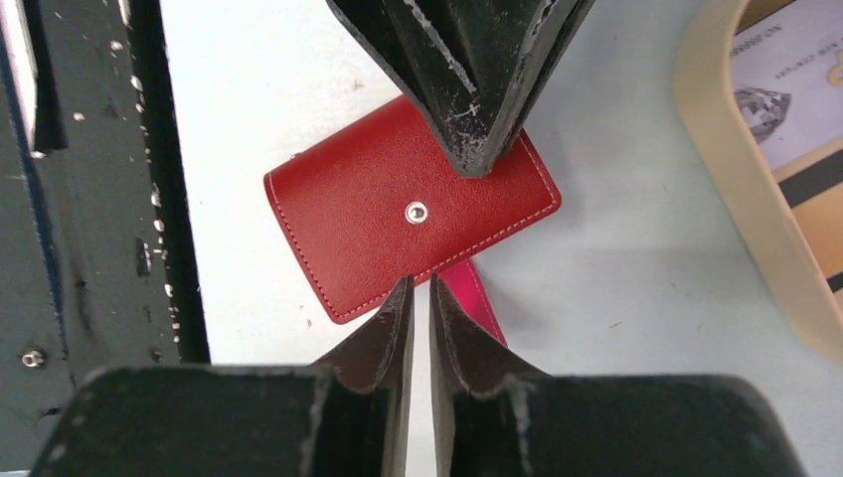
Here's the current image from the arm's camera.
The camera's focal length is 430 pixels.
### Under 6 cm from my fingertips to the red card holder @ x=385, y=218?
yes

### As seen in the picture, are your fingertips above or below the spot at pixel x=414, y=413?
above

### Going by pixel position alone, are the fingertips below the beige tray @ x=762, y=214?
yes

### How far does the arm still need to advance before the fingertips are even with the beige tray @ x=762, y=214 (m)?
0.031 m

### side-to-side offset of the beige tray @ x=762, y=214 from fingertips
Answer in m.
right: 0.135 m

